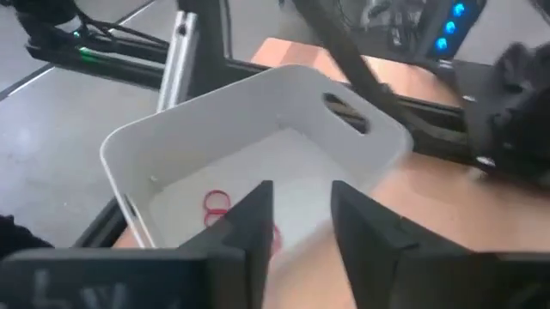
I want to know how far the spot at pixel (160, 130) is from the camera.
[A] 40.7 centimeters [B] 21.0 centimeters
[B]
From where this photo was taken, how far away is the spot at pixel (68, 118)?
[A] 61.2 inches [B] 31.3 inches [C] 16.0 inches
[A]
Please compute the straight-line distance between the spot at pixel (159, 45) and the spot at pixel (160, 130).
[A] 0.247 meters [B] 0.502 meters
[A]
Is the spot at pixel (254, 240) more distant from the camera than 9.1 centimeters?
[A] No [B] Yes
[A]
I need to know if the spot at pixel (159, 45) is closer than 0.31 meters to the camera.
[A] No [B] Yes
[A]
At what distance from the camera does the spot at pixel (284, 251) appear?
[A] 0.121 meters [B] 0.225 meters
[B]
